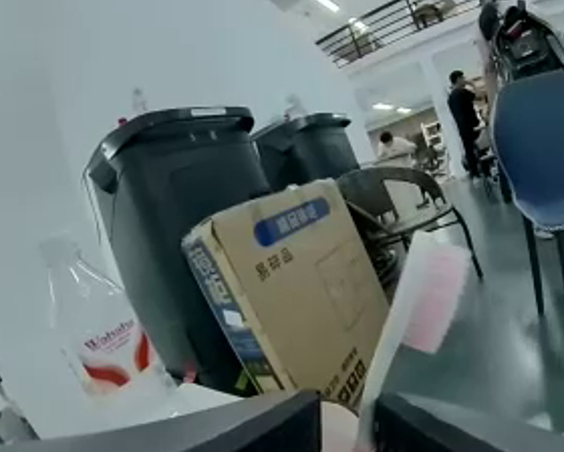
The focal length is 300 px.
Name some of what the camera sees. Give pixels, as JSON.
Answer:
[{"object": "pink toothbrush", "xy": [426, 293]}]

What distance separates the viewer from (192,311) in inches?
32.44

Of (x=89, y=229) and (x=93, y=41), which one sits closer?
(x=89, y=229)

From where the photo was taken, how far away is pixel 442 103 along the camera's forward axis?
14.801ft

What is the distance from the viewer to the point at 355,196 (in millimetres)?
1393

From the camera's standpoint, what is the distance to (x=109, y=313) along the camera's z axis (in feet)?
0.708

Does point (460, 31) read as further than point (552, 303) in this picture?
Yes

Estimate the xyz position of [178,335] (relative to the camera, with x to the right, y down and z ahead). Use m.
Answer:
(-0.305, 0.308, 0.844)

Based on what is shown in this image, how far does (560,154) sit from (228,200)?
42.52 inches

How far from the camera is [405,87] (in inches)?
193.47

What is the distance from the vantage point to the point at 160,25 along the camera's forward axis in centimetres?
150.8

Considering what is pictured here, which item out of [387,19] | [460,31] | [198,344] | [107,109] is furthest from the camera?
[387,19]

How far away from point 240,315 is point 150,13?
5.527ft

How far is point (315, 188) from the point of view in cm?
103.9

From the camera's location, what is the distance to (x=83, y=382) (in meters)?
0.196

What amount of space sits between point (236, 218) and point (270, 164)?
2.566 ft

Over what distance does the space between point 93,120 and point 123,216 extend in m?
0.498

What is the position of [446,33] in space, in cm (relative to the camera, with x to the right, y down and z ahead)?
(261.0, -333.1, 420.4)
